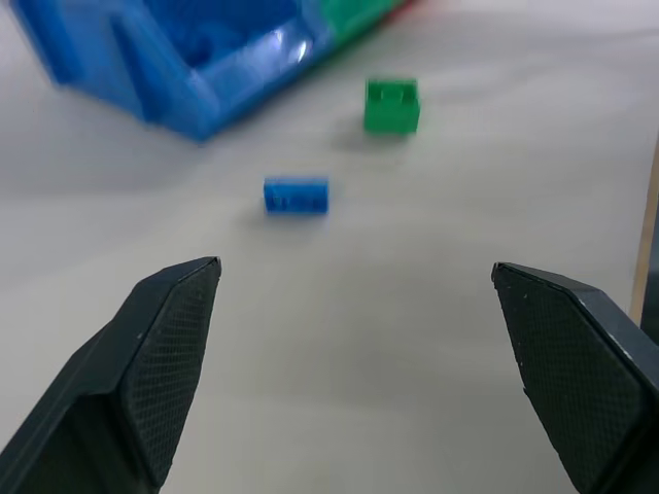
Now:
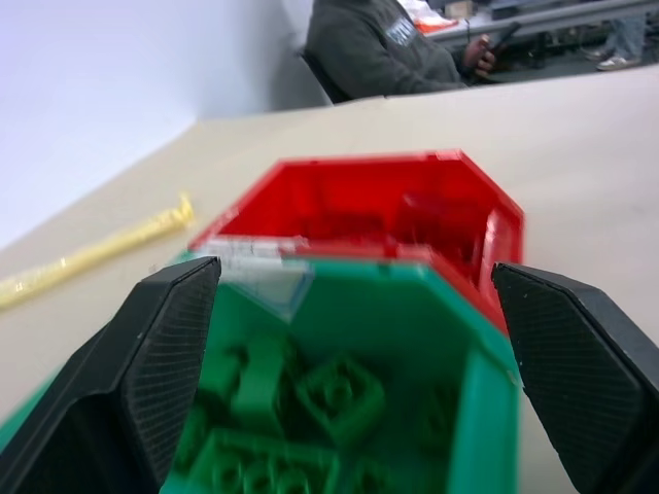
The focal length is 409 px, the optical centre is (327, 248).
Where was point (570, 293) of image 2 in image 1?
on the gripper
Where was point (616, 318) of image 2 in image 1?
on the gripper
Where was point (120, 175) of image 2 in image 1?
out of view
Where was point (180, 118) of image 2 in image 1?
out of view
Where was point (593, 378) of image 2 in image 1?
on the gripper
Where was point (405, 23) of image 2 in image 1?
out of view
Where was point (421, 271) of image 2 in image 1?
out of view
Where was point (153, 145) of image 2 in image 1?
out of view
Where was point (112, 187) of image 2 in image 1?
out of view
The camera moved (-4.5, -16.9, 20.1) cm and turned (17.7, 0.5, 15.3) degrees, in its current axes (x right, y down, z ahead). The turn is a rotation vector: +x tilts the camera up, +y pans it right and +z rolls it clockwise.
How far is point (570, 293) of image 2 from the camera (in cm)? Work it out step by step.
In image 1: it moves with the camera, so can't triangulate
Depth by eye ≈ 7.4 cm
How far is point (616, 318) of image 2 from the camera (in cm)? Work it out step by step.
In image 1: it moves with the camera, so can't triangulate
Depth by eye ≈ 6.7 cm
